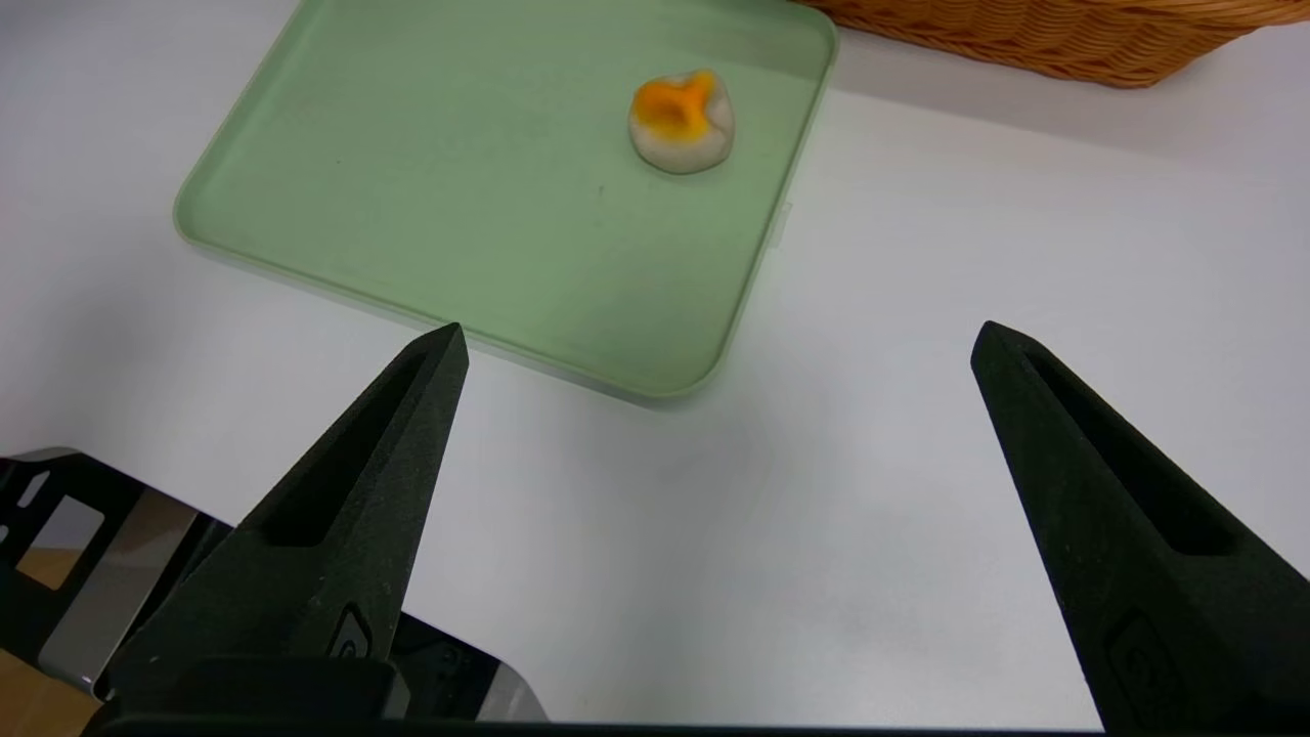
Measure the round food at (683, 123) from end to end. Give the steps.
True span ≈ 5.9 cm
Opposite edges: (631, 134), (733, 114)
Apparent span = √((733 - 631)² + (134 - 114)²) = 104 px
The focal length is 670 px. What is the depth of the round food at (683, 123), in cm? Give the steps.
Distance = focal length · true span / apparent span = 670 · 5.9 / 104 = 38.0 cm
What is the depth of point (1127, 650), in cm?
7.7
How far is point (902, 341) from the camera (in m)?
0.345
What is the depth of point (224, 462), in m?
0.380
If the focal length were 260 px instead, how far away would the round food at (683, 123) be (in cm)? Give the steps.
Distance = focal length · true span / apparent span = 260 · 5.9 / 104 = 14.8 cm
